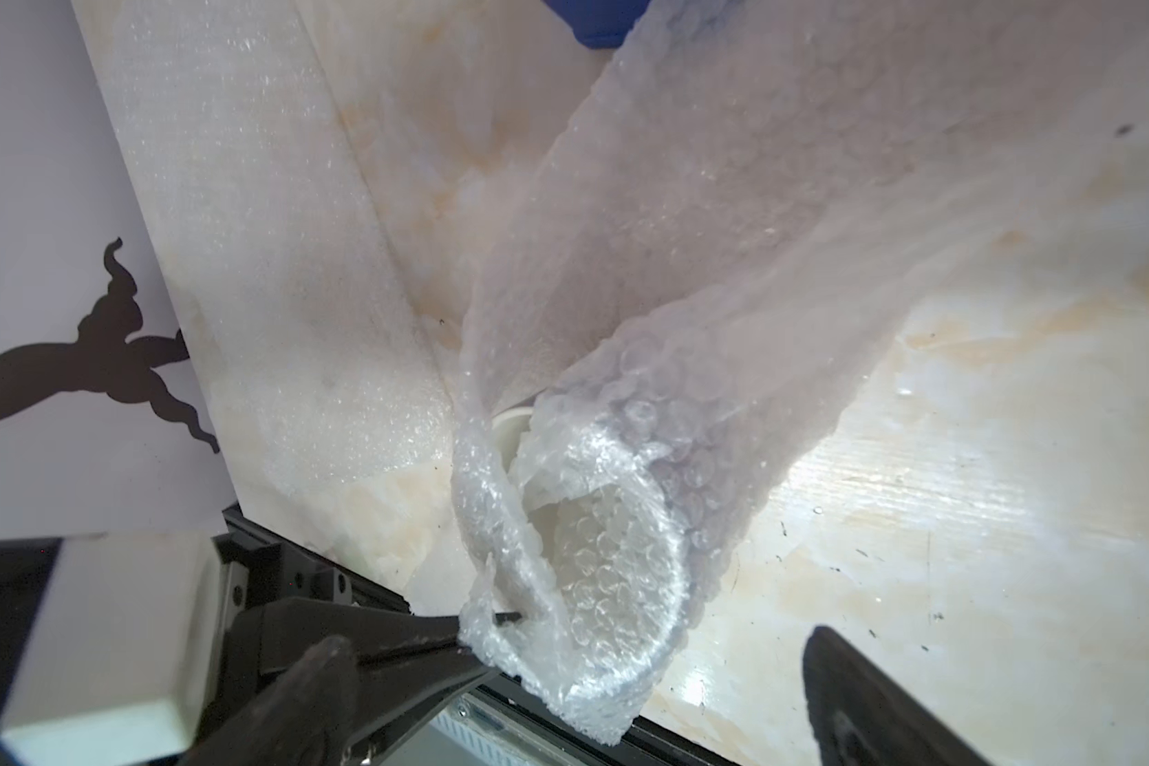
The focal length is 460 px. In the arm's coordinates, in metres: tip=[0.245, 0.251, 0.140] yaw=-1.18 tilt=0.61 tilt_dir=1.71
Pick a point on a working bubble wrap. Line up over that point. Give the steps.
Working bubble wrap: pixel (684, 285)
Going straight down, the gripper lands at: (667, 557)
Error right in the image ≈ -0.035 m (as if seen from straight overhead; perspective puts the point's pixel right of the landing spot)
Error up in the image ≈ 0.060 m
Image right, in the arm's axes = (cos(yaw), sin(yaw)) = (cos(-1.18), sin(-1.18)) = (0.381, -0.925)
Image up, in the arm's axes = (-sin(yaw), cos(yaw)) = (0.925, 0.381)
Move = error right × image right + error up × image up = -0.035 × (0.381, -0.925) + 0.060 × (0.925, 0.381) = (0.042, 0.055) m
Target = tip + move = (0.245, 0.251) + (0.042, 0.055) = (0.287, 0.306) m
Length of the move = √(0.042² + 0.055²) = 0.069 m
Already lined up (within 0.02 m)? 0.069 ≥ 0.02, so no
